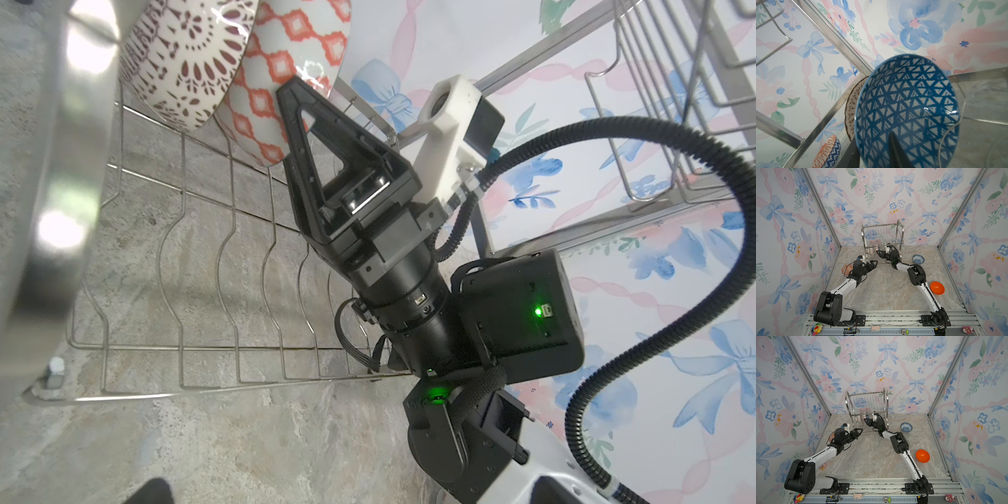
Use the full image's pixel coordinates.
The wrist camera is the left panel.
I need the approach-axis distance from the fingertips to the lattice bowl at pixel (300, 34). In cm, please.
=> I'd say 15 centimetres.
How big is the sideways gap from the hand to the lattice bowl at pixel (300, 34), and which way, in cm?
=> Close to 2 centimetres to the left.
